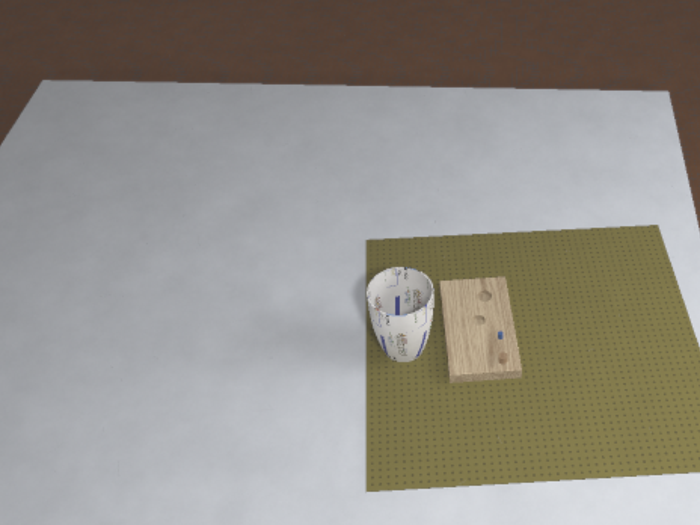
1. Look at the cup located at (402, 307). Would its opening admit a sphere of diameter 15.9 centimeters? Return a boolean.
false
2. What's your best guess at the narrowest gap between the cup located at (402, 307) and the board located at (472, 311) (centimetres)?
approximately 2.2 centimeters
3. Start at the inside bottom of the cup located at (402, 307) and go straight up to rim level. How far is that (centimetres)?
approximately 9.8 centimeters
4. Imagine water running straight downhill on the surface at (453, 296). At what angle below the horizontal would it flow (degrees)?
approximately 0°
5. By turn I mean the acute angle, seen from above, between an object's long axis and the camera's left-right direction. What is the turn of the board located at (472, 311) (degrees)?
approximately 90°
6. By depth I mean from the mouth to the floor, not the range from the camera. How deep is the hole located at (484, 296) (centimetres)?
approximately 0.7 centimeters
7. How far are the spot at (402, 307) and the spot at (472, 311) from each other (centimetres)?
approximately 9.1 centimeters
